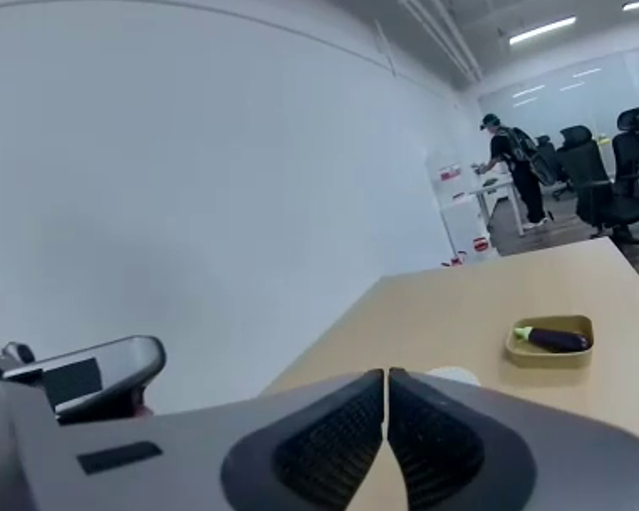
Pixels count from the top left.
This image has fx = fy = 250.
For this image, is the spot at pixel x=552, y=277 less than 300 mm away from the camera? no
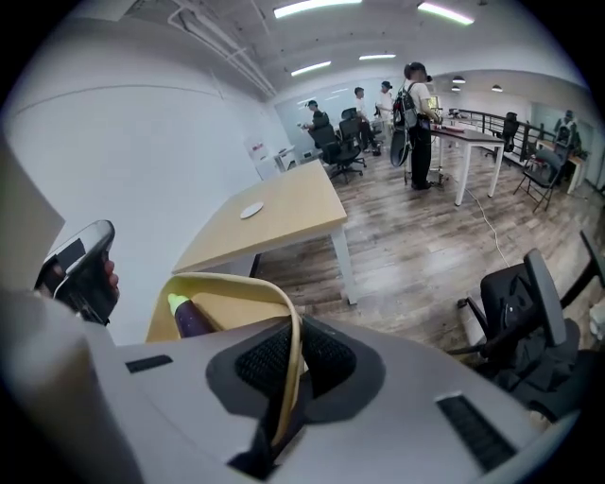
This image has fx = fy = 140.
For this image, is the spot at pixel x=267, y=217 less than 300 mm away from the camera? no
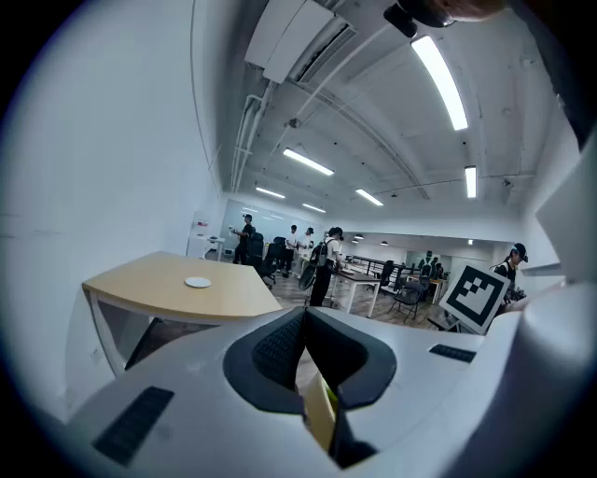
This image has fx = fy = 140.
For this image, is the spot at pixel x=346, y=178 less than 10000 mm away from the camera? yes
